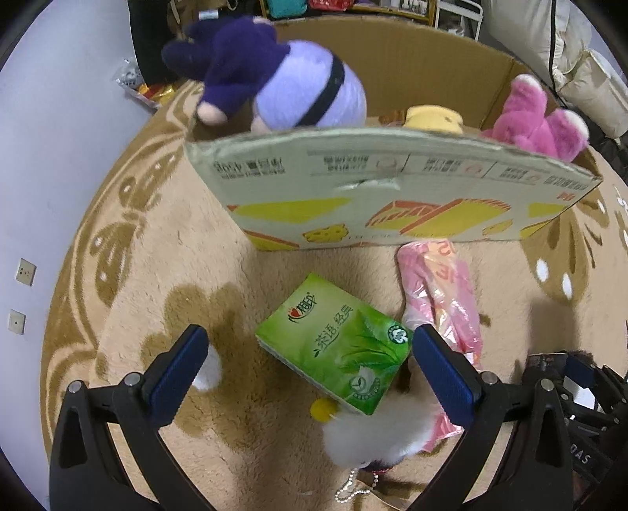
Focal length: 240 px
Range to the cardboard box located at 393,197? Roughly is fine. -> around 10 cm
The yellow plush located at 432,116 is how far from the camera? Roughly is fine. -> around 15 cm
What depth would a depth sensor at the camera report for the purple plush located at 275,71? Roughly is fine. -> around 8 cm
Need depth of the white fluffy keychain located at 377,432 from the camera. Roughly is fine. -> around 9 cm
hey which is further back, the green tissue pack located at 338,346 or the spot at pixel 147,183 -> the spot at pixel 147,183
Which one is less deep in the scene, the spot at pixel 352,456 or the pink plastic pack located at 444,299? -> the spot at pixel 352,456
